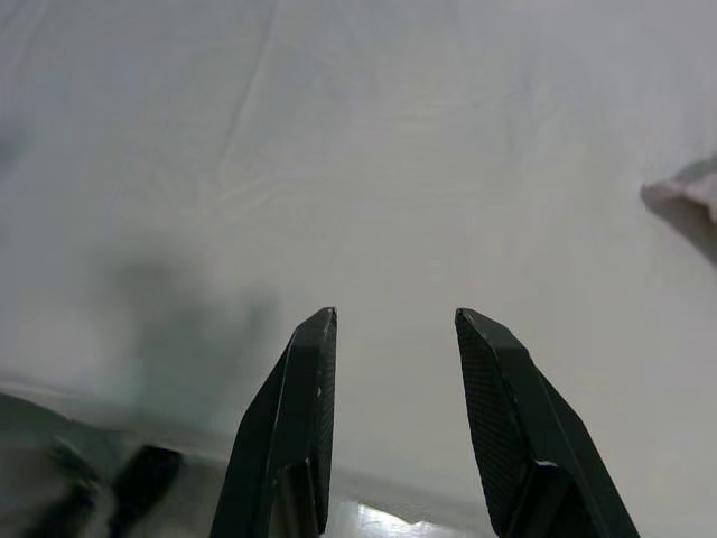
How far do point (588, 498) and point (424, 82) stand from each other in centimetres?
39.2

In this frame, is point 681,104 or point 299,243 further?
point 681,104

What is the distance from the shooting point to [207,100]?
1.276ft

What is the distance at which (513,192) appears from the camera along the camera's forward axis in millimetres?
356

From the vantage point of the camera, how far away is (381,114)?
15.16 inches

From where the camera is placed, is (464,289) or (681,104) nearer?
(464,289)

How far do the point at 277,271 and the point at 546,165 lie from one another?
0.761ft

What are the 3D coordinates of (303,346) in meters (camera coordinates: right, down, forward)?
(-0.011, 0.016, 0.087)

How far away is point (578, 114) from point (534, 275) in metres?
0.164

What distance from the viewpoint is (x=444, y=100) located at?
0.393 meters

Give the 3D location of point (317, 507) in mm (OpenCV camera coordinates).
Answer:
(-7, 38, 71)

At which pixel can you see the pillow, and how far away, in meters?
[690,195], 0.340 meters

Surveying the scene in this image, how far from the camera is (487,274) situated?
32.7 centimetres

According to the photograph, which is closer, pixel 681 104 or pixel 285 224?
pixel 285 224

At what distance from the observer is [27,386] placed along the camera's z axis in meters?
0.316

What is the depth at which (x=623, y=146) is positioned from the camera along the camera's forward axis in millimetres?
379

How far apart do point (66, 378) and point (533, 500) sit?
13.06 inches

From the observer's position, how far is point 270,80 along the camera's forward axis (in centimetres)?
39.8
